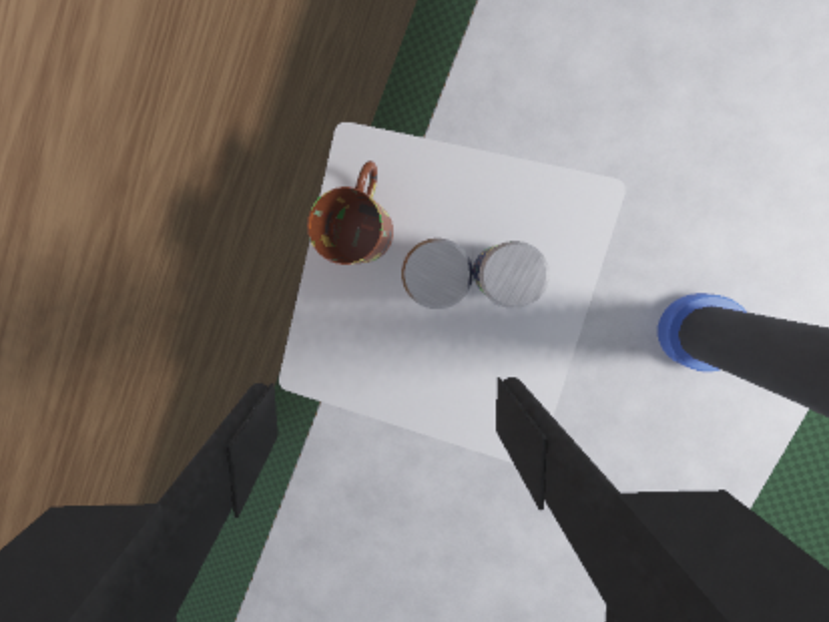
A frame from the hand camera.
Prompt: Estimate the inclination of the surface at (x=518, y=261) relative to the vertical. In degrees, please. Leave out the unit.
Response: 90

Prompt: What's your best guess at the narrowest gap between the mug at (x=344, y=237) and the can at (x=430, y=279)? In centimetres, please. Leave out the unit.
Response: 3.5

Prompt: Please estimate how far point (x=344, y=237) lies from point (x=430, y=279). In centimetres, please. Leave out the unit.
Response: 16.8

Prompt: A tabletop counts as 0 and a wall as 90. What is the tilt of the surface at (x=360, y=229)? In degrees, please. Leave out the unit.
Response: 0

